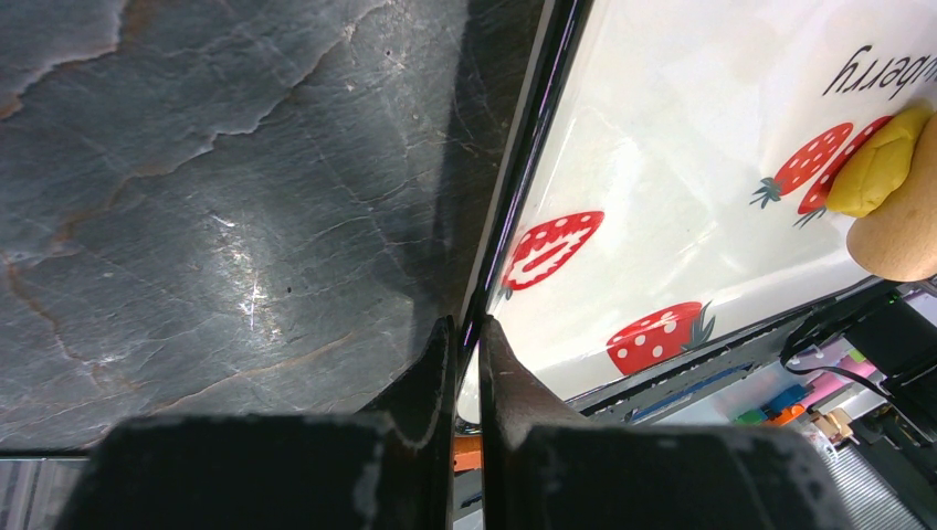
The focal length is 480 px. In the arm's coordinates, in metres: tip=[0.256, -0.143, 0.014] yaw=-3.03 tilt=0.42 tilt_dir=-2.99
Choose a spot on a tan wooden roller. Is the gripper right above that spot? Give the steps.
Tan wooden roller: pixel (893, 236)
Spot straight below the gripper: (456, 300)
Offset right in the image ≈ 0.192 m
Offset up in the image ≈ -0.022 m (measured parallel to the ground, though from here the point appears above the landing spot)
Image right, in the arm's axes = (cos(yaw), sin(yaw)) = (cos(-3.03), sin(-3.03)) = (-0.994, -0.111)
Image up, in the arm's axes = (-sin(yaw), cos(yaw)) = (0.111, -0.994)
Move = offset right × image right + offset up × image up = 0.192 × (-0.994, -0.111) + (-0.022) × (0.111, -0.994) = (-0.193, 0.001) m
Goal = tip + move = (0.256, -0.143) + (-0.193, 0.001) = (0.063, -0.142) m
Length of the move = √((-0.193)² + 0.001²) = 0.193 m
Lined up (within 0.02 m)? 0.193 ≥ 0.02, so no
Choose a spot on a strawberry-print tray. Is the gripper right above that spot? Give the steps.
Strawberry-print tray: pixel (727, 98)
Spot straight below the gripper: (456, 300)
Offset right in the image ≈ 0.083 m
Offset up in the image ≈ 0.054 m
Image right, in the arm's axes = (cos(yaw), sin(yaw)) = (cos(-3.03), sin(-3.03)) = (-0.994, -0.111)
Image up, in the arm's axes = (-sin(yaw), cos(yaw)) = (0.111, -0.994)
Move = offset right × image right + offset up × image up = 0.083 × (-0.994, -0.111) + 0.054 × (0.111, -0.994) = (-0.077, -0.063) m
Goal = tip + move = (0.256, -0.143) + (-0.077, -0.063) = (0.179, -0.206) m
Length of the move = √((-0.077)² + (-0.063)²) = 0.099 m
Lined up (within 0.02 m)? 0.099 ≥ 0.02, so no
